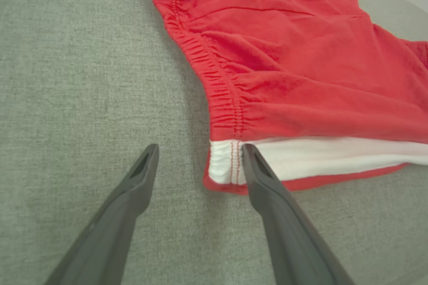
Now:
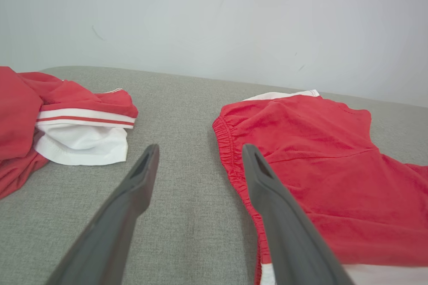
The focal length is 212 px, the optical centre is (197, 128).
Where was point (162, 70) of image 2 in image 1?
out of view
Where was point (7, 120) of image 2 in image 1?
out of view
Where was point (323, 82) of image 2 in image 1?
out of view
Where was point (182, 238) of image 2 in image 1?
[86, 118]
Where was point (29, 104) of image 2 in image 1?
out of view
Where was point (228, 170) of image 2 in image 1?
[168, 15]
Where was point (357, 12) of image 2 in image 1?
out of view
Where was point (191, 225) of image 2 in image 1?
[103, 99]
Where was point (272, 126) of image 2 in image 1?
out of view
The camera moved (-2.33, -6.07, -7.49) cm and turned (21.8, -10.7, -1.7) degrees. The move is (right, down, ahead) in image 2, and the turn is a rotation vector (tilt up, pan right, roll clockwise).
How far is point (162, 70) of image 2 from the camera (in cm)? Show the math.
Same point in image 1: out of view, so can't triangulate
Estimated depth ≈ 58.9 cm
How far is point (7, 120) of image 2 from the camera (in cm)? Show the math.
Same point in image 1: out of view, so can't triangulate
Estimated depth ≈ 18.5 cm
